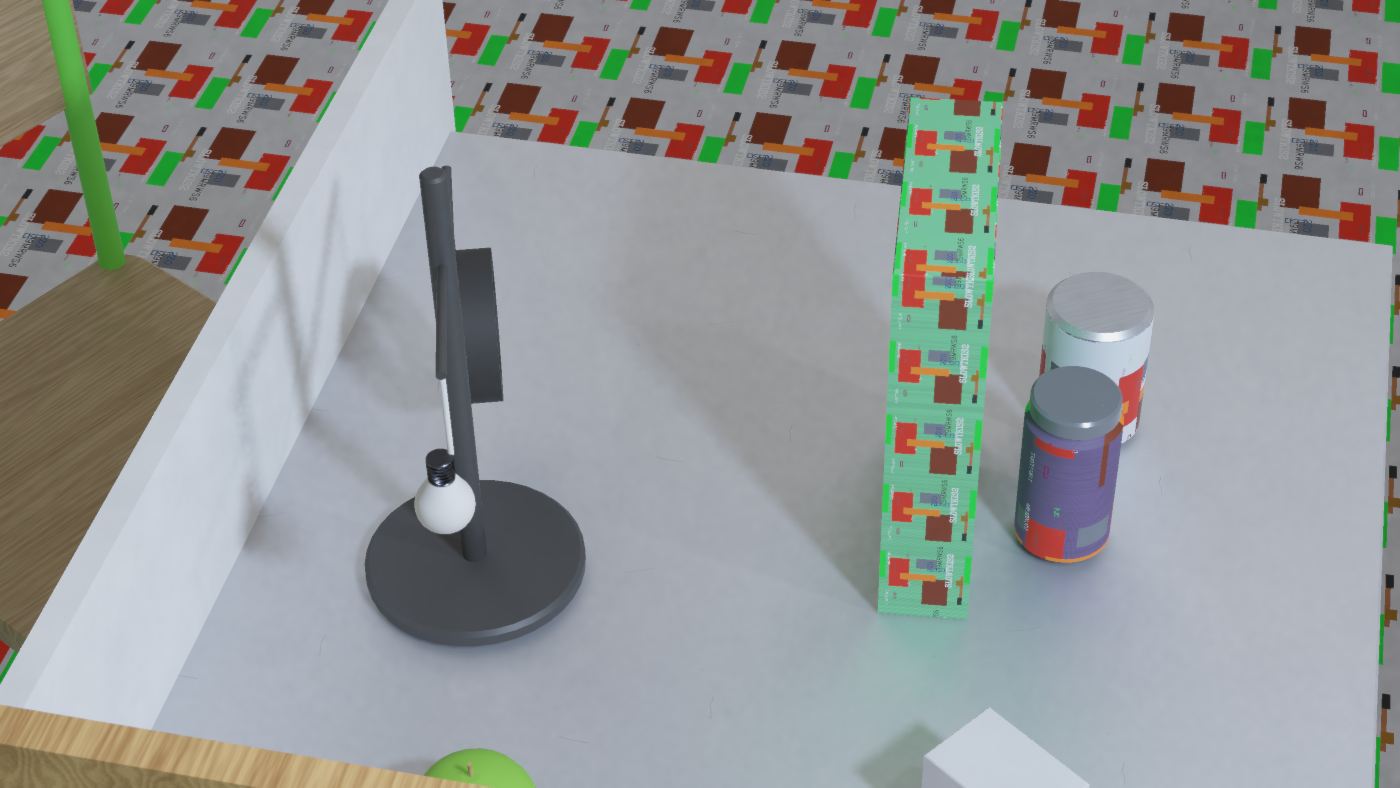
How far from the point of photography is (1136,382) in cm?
174.8

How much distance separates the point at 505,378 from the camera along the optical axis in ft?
6.071

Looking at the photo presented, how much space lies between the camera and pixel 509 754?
62.42 inches

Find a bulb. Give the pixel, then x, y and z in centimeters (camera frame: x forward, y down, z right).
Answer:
(443,496), at (148.5, 6.1, -15.2)

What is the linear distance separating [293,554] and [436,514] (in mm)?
265

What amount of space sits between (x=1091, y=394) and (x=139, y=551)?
614 millimetres

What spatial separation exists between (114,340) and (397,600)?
1036mm

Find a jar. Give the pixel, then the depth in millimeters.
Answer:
[1069,464], 1632 millimeters

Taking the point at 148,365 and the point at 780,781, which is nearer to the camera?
the point at 780,781

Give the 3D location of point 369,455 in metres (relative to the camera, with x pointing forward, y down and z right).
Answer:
(1.792, 0.044, -0.236)

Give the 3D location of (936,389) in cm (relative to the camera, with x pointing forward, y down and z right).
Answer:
(153.0, -0.3, 14.4)

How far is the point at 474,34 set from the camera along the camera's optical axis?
150.54 inches

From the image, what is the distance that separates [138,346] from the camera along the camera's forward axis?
259.2 cm

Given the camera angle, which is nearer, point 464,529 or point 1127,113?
point 464,529

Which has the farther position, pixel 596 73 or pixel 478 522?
pixel 596 73

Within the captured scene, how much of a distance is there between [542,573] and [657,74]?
213.9 cm

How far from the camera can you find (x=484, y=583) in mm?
1677

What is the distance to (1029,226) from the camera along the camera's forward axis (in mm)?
1973

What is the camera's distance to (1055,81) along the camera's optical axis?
3706 millimetres
